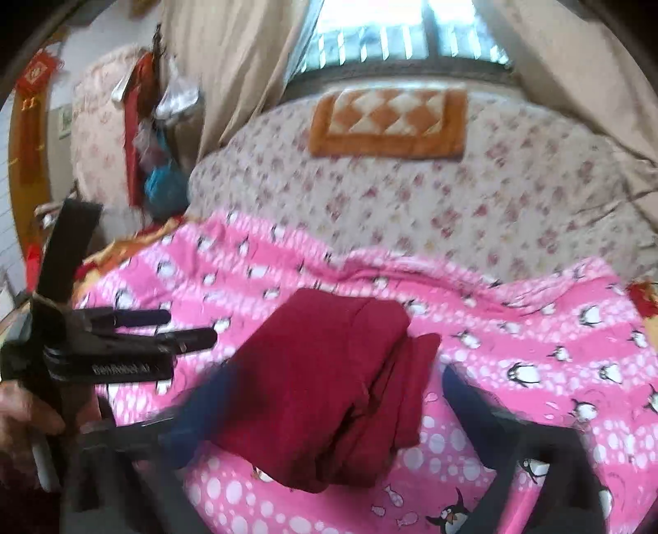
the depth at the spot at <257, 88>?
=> Approximately 70.3 centimetres
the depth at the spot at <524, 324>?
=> Approximately 37.7 centimetres
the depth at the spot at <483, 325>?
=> Approximately 38.8 centimetres
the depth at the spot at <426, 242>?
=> Approximately 50.7 centimetres
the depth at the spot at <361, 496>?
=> Approximately 16.6 centimetres
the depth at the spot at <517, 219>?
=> Approximately 42.9 centimetres
